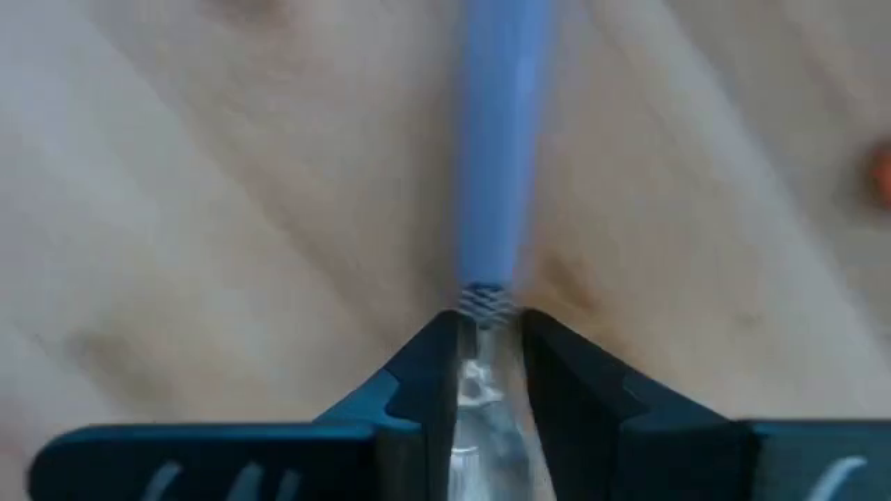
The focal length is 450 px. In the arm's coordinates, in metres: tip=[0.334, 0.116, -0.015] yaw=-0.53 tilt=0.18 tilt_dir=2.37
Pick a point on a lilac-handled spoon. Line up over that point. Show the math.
Lilac-handled spoon: pixel (496, 125)
Going straight down, the gripper lands at: (497, 328)
Error right in the picture ≈ -0.001 m
Error up in the picture ≈ 0.047 m
Picture right, in the arm's axes = (cos(yaw), sin(yaw)) = (cos(-0.53), sin(-0.53)) = (0.863, -0.506)
Picture up, in the arm's axes = (-sin(yaw), cos(yaw)) = (0.506, 0.863)
Move = error right · picture right + error up · picture up = -0.001 · (0.863, -0.506) + 0.047 · (0.506, 0.863) = (0.023, 0.041) m
New position = tip + move = (0.334, 0.116) + (0.023, 0.041) = (0.357, 0.157) m
Distance to move = √(0.023² + 0.041²) = 0.047 m
Lined up already (within 0.02 m)? 0.047 ≥ 0.02, so no
